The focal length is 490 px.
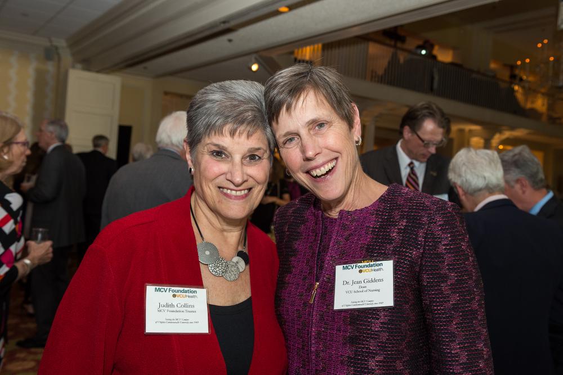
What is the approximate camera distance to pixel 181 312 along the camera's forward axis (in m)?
1.30

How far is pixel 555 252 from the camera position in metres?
2.22

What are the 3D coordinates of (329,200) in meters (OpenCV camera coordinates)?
(0.14, 0.04, 1.38)

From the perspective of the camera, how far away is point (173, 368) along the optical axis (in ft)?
4.13

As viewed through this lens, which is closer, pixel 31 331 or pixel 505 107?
pixel 31 331

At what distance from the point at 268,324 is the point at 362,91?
30.7ft

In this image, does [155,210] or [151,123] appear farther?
[151,123]

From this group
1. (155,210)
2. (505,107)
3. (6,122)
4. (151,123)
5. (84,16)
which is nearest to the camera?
(155,210)

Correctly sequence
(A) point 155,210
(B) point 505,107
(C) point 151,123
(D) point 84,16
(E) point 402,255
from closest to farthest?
(E) point 402,255 → (A) point 155,210 → (D) point 84,16 → (C) point 151,123 → (B) point 505,107

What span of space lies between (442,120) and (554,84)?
4.44 m

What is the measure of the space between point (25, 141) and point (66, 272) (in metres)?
1.92

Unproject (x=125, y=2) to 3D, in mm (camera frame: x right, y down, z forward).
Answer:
(-1977, -2352, 6234)

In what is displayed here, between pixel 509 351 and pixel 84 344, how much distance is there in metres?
1.81

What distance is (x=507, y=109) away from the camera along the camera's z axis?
1476 cm

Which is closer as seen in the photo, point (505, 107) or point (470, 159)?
point (470, 159)

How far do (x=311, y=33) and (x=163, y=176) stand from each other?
131 inches

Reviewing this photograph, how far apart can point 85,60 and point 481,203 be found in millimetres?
7789

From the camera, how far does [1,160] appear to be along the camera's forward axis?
2418mm

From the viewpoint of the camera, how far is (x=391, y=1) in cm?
441

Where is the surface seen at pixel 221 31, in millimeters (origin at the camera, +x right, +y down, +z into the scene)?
(-749, -1955, 6133)

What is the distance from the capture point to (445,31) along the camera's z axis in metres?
15.8

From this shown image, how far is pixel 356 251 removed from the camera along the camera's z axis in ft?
4.32

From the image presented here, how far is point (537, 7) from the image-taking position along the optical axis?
488 inches
